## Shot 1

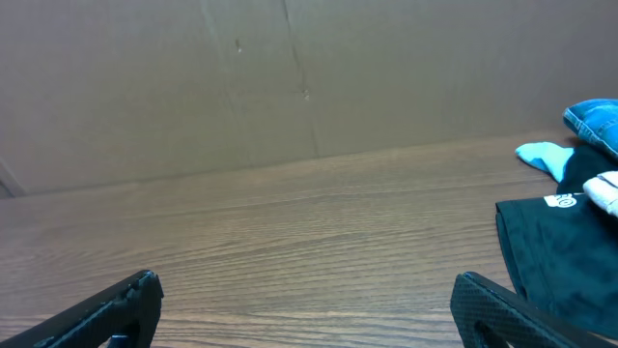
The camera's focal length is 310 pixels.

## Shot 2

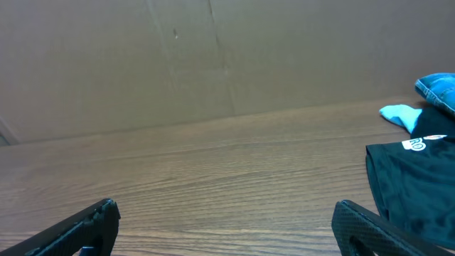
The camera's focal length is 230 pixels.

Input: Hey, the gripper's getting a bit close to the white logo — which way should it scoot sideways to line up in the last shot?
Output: right
